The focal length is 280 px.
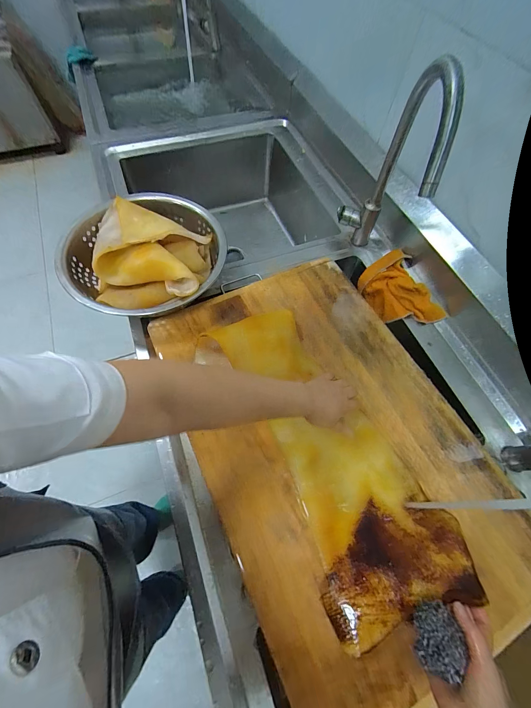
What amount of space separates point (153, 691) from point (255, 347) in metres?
1.226

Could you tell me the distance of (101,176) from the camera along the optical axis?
36.04 inches

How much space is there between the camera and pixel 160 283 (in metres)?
0.576

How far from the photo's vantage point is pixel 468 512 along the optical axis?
43.5 cm

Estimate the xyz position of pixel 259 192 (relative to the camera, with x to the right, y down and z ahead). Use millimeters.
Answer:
(-22, -630, 1096)

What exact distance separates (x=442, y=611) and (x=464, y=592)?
0.052 m

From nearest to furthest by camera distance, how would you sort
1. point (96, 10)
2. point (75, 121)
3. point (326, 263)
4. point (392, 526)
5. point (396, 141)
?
point (392, 526) < point (396, 141) < point (326, 263) < point (96, 10) < point (75, 121)

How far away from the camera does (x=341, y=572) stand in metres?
0.377

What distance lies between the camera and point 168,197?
2.139 feet

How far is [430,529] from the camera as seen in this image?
1.287 feet

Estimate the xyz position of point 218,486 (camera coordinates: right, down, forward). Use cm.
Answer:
(-7.7, 21.5, 45.5)

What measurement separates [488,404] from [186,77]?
4.944 feet

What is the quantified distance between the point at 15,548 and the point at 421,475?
20.10 inches

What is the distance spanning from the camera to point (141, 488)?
3.426 ft

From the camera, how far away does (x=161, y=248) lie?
1.867 feet

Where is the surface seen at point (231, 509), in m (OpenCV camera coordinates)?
(-0.054, 0.246, 0.443)

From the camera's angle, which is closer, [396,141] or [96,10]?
[396,141]

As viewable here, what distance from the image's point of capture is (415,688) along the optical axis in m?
0.352

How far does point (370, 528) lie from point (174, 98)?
155.6cm

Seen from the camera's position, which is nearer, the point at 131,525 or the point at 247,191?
the point at 131,525

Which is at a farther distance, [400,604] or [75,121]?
[75,121]

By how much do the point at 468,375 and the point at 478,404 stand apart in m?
0.058

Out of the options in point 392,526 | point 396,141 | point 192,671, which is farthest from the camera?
point 192,671
